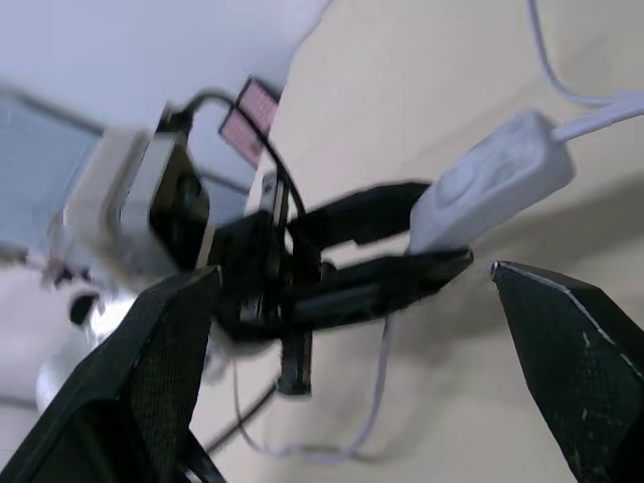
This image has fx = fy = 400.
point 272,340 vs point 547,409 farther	Point 272,340.
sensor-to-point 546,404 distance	0.078 meters.
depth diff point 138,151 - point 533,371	0.048 meters.
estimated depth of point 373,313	0.141 meters.
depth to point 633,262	0.141 meters.
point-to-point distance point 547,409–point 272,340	0.105 meters.
